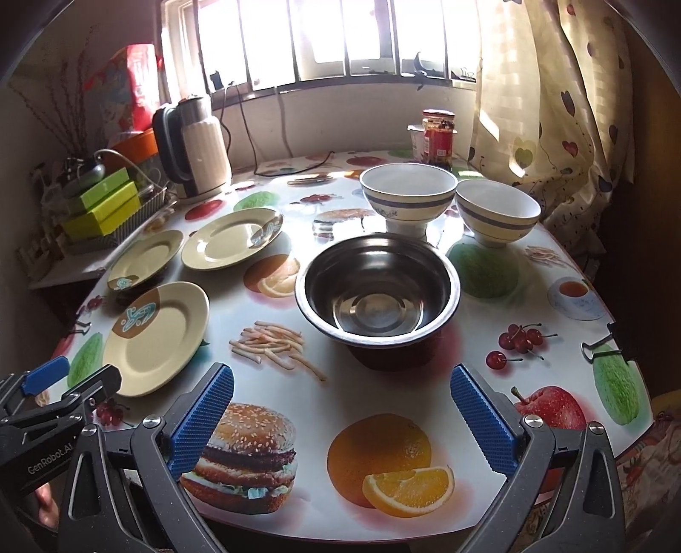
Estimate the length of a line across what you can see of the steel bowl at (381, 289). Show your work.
Physical span ≈ 12.5 cm
Edges: (295, 290), (460, 290)
Span in pixels = 460 − 295 = 165 px
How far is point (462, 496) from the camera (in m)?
0.11
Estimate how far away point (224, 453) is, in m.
0.14
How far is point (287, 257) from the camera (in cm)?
29.7
